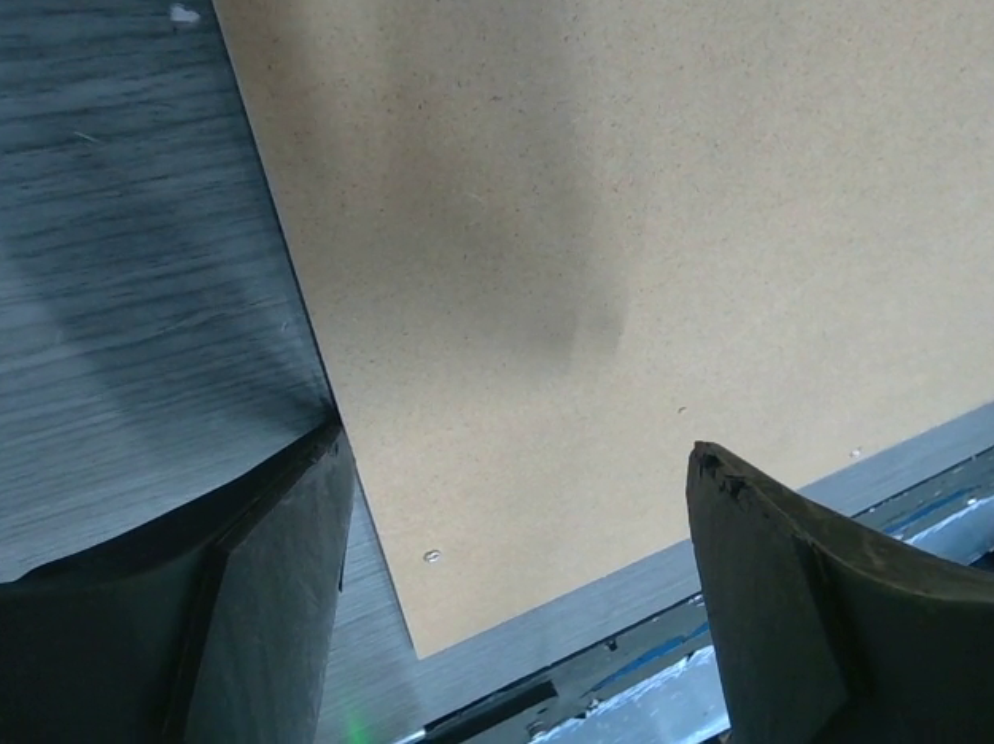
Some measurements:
[request] The board at [821, 175]: how far in front of the fingers, along the direction the hand points in inches? A rough figure will do. Digits only.
[reply] 2
